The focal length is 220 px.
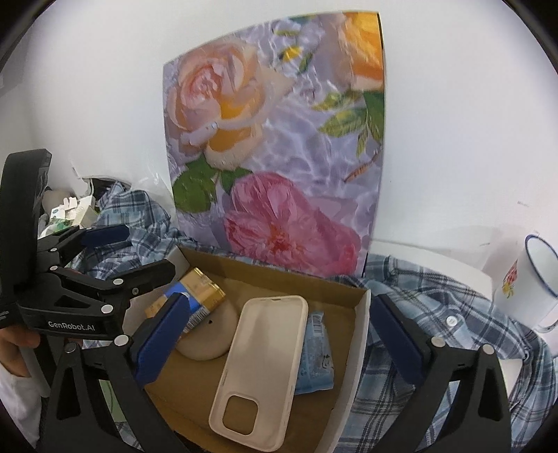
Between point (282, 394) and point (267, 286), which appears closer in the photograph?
point (282, 394)

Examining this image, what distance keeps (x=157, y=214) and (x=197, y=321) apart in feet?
0.84

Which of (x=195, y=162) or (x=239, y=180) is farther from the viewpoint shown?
(x=195, y=162)

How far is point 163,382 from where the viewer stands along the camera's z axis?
15.7 centimetres

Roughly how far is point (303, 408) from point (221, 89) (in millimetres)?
335

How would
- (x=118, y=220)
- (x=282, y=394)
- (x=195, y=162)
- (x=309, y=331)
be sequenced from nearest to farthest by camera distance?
(x=282, y=394), (x=309, y=331), (x=195, y=162), (x=118, y=220)

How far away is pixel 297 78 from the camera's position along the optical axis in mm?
167

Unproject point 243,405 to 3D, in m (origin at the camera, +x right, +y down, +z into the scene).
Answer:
(-0.031, 0.159, 0.140)

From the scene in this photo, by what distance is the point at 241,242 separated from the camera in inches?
11.21

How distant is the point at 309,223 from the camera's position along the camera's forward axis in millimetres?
227

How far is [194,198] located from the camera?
29.4 cm

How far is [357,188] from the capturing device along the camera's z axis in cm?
18.9

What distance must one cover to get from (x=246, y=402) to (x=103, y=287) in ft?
0.50

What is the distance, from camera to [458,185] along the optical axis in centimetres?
19.3

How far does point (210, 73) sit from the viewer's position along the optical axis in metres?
0.20

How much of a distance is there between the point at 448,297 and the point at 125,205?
51.5 cm

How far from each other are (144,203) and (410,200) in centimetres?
44.4

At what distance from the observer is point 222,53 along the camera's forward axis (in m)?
0.18

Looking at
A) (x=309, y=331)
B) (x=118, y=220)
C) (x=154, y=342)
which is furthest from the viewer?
(x=118, y=220)

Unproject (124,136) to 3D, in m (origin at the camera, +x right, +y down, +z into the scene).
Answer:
(-0.345, -0.205, 0.360)

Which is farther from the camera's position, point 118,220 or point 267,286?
point 118,220

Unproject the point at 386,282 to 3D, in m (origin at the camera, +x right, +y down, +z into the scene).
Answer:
(0.127, 0.065, 0.225)

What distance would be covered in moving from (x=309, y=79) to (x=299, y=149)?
7.1cm
